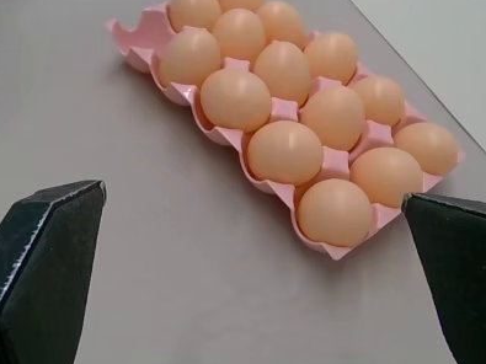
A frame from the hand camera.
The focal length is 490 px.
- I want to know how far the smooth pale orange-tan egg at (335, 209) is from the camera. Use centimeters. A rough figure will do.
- Around 25 cm.
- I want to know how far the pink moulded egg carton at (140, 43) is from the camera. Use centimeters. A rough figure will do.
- Around 36 cm.
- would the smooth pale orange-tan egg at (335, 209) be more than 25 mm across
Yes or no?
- Yes
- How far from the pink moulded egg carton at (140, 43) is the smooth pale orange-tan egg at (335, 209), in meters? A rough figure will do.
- It's about 0.20 m.
